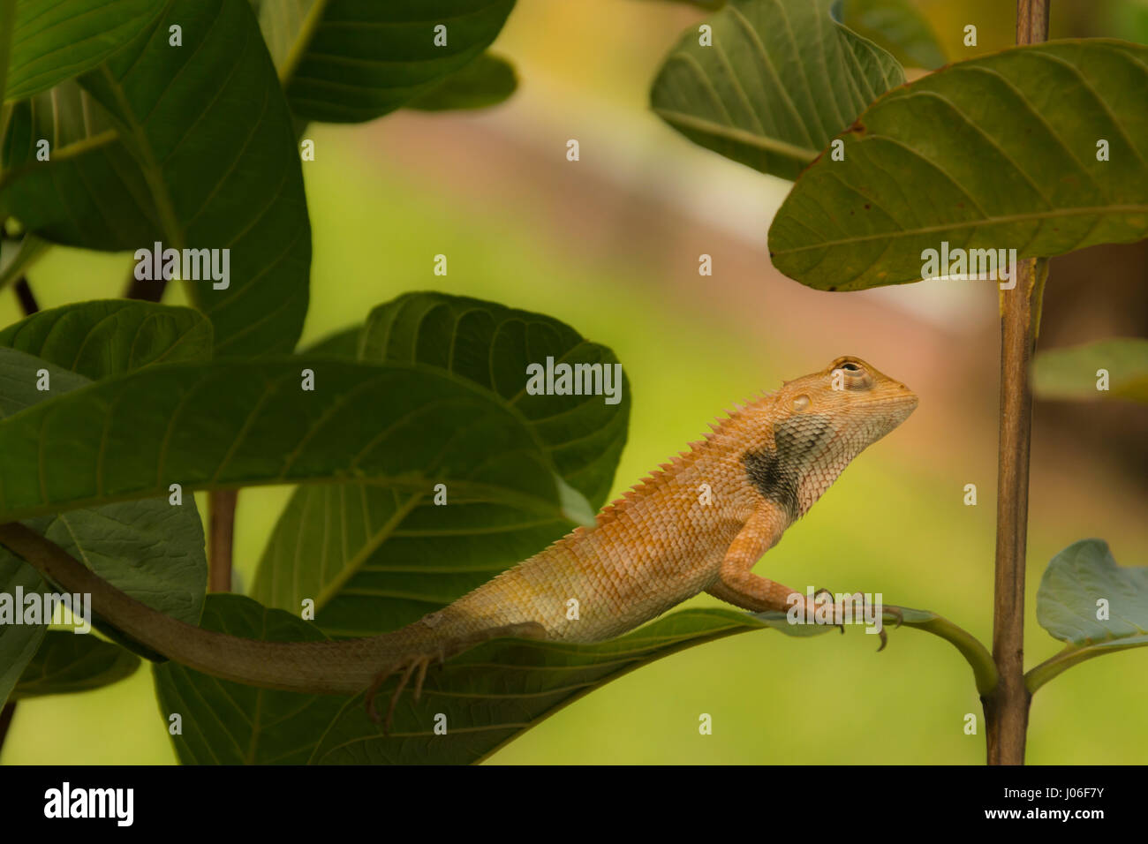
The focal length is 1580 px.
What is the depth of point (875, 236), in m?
0.252
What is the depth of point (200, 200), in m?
0.284
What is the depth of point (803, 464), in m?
0.351
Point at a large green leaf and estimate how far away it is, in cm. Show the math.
Position in the image: (517, 688)
Endpoints: (314, 752), (829, 629)
Size in the image = √((829 - 314)² + (752 - 629)²) = 529 px
Physical size ≈ 8.8 cm
Depth = focal length · physical size / size in the image = 1580 · 8.8 / 529 = 26.3 cm
